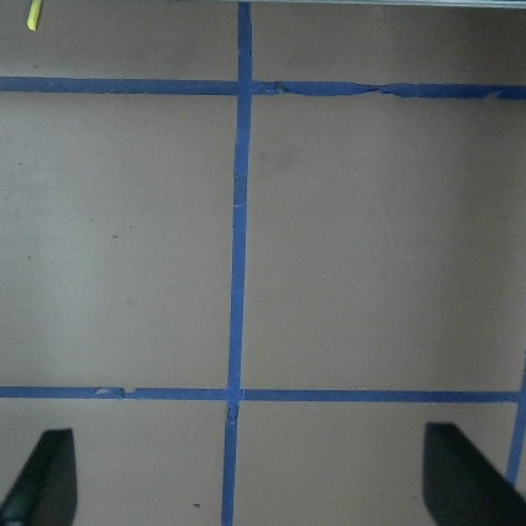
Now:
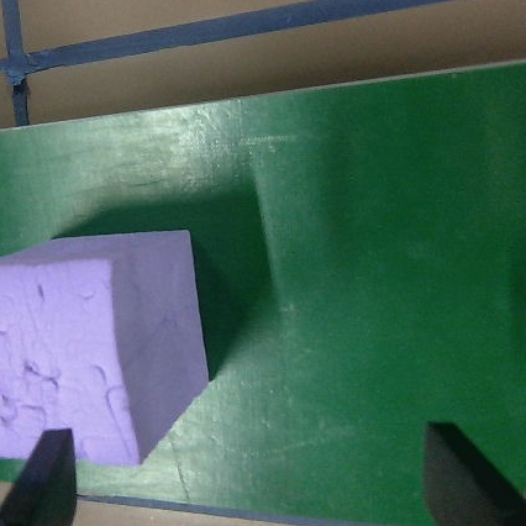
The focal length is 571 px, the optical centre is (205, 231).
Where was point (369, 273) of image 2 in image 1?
out of view
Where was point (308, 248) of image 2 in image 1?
out of view
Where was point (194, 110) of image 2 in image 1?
out of view
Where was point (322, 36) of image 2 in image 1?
out of view
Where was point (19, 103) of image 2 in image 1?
out of view
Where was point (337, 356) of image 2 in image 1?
out of view
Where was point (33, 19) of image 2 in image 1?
out of view
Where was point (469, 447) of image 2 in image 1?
on the gripper
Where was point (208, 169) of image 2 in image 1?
out of view
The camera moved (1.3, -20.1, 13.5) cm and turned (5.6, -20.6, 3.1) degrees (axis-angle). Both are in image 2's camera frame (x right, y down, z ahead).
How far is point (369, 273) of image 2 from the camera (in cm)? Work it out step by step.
Same point in image 1: out of view, so can't triangulate
Depth by eye ≈ 18.5 cm
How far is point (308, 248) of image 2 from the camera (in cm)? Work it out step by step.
Same point in image 1: out of view, so can't triangulate
Depth by eye ≈ 19.0 cm
